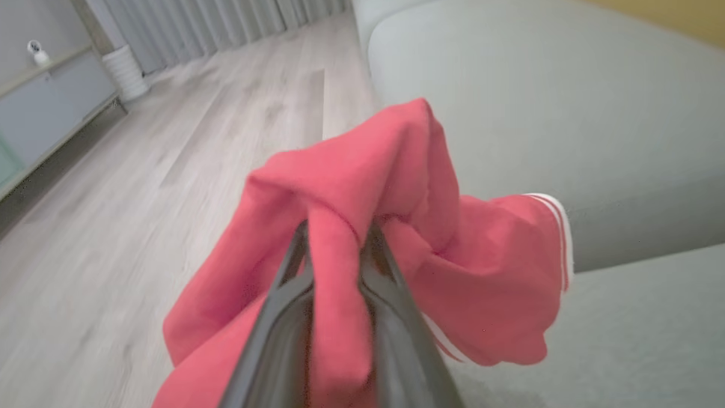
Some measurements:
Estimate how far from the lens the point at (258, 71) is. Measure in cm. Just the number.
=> 246.0
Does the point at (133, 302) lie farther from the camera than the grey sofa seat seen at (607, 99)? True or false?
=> true
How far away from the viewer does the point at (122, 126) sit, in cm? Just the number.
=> 234.6
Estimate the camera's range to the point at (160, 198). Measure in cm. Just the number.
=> 141.5
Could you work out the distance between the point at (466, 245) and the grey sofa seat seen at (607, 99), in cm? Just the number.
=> 52.1
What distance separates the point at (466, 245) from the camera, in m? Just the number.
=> 0.154
